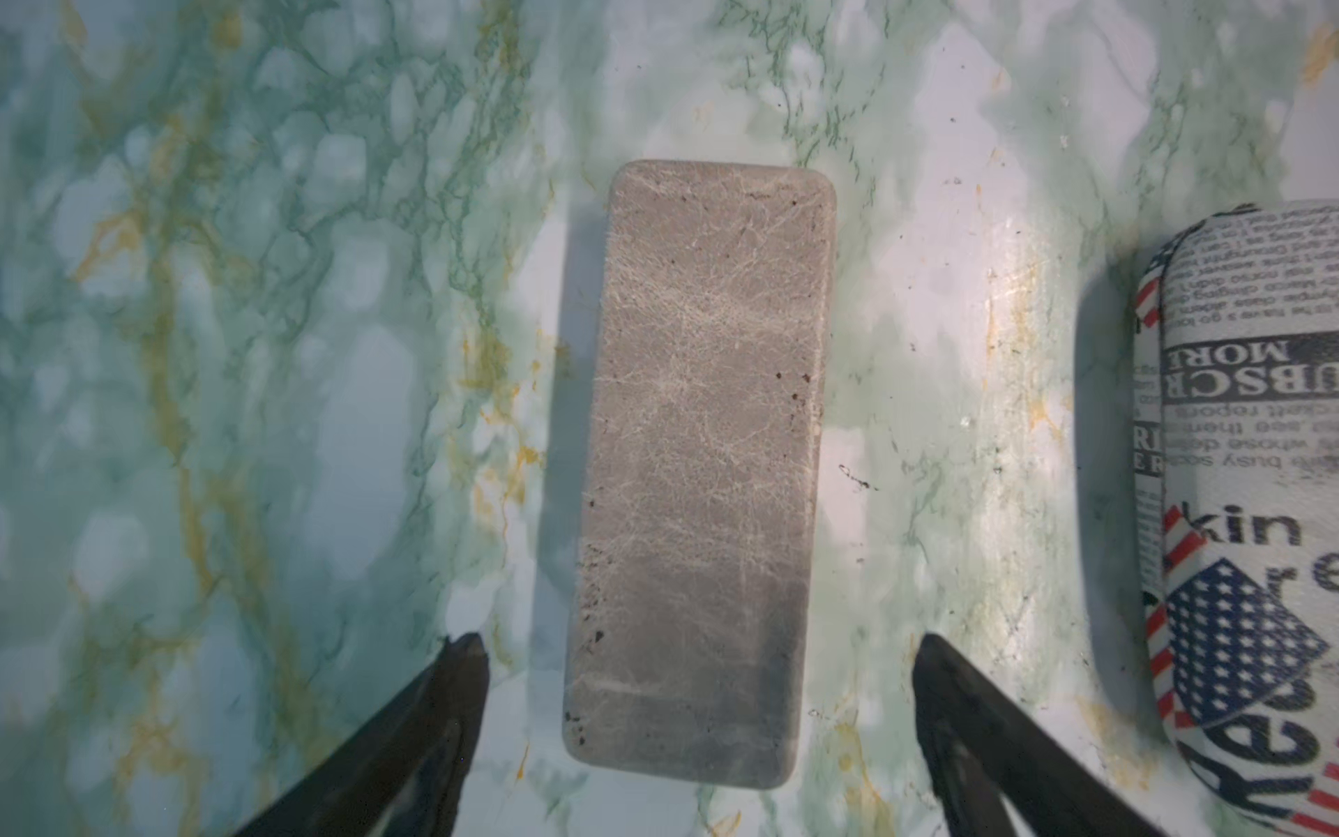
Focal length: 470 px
Question: Confirm or deny: the grey block at pixel (685, 640) is wider than 0.03 m.
Answer: Yes.

